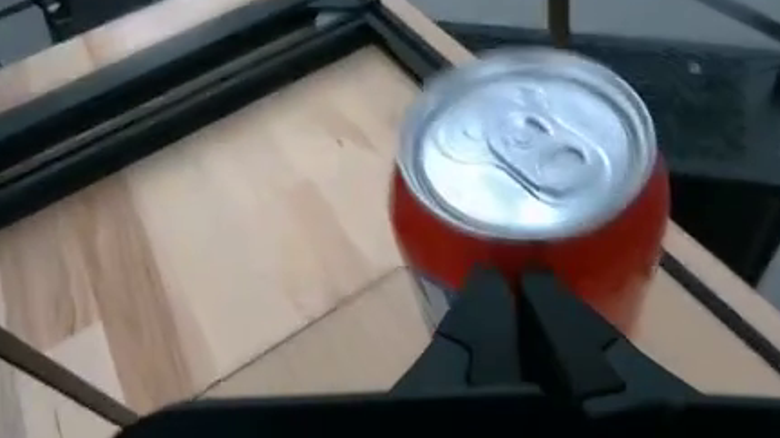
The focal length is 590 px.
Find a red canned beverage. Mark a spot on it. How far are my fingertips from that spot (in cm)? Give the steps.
Where the fingertips would meet: at (515, 288), depth ≈ 10.9 cm
Red canned beverage: at (531, 183), depth ≈ 11.5 cm
Ahead = object depth - fingertip depth = 11.5 - 10.9 = 0.6 cm
Right of the fingertips ≈ 0.4 cm
Down from the fingertips ≈ -1.9 cm
Straight-line distance = sqrt(ahead^2 + right^2 + down^2) = sqrt(0.6^2 + 0.4^2 + (-1.9)^2) = 2.0 cm
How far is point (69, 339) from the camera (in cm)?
29.7
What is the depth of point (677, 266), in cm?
27.0
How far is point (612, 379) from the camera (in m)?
0.06
